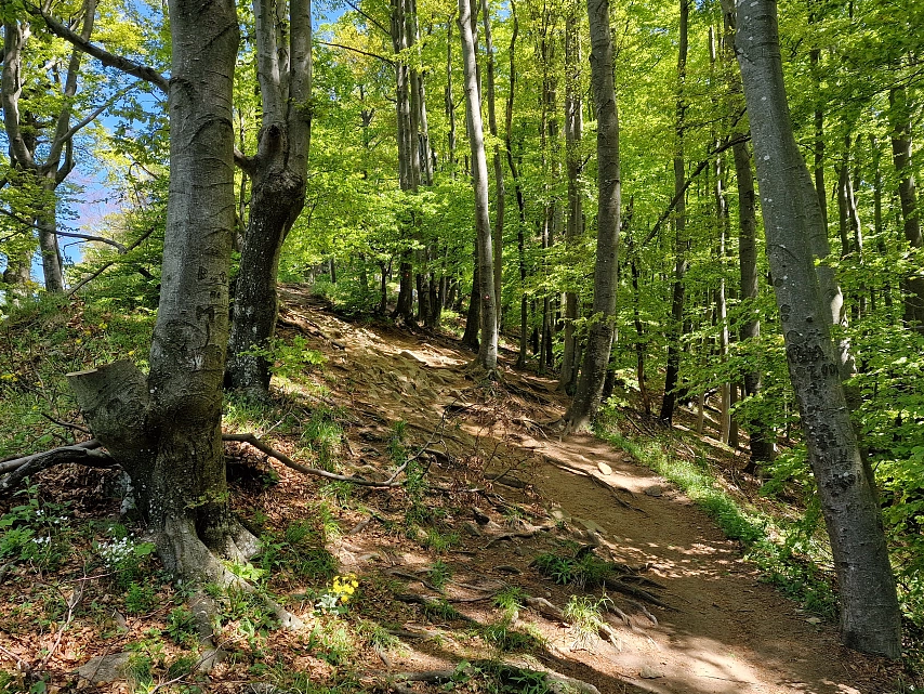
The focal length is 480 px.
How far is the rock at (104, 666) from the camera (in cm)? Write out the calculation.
Edges: (77, 674), (129, 664)
Physical size ≈ 27.2 cm
Size in pixels = √((129 − 77)² + (674 − 664)²) = 53 px
Distance = focal length × physical size ÷ size in pixels = 480 × 27.2 ÷ 53 = 246.3 cm
